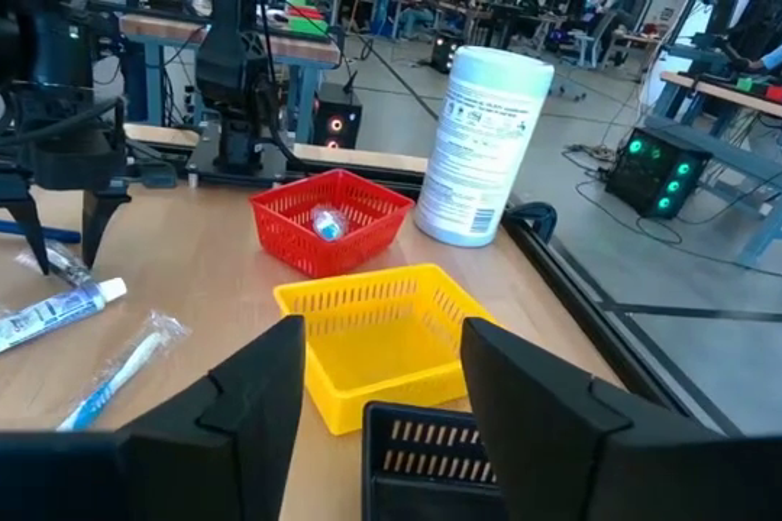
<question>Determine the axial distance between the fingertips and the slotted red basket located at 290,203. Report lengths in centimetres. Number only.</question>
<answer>41.7</answer>
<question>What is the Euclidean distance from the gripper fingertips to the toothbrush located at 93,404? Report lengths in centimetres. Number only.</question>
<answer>27.2</answer>
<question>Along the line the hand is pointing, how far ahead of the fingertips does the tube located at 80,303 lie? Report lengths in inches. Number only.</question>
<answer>9.1</answer>
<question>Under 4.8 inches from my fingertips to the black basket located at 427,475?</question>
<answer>No</answer>
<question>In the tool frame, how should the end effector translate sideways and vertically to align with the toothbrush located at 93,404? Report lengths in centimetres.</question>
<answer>17.4 to the left / 14.0 down</answer>
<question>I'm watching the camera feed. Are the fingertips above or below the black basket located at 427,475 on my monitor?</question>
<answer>Above</answer>
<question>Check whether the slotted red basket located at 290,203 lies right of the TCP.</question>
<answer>No</answer>
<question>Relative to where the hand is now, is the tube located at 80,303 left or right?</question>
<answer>left</answer>
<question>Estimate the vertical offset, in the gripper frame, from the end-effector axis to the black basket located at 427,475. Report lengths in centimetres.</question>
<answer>17.5 down</answer>
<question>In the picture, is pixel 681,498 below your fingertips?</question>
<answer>Yes</answer>
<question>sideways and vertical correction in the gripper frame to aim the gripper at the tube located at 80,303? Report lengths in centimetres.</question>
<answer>21.6 to the left / 10.4 down</answer>
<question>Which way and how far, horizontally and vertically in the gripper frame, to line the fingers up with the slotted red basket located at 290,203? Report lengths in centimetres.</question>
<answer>7.1 to the left / 7.0 down</answer>
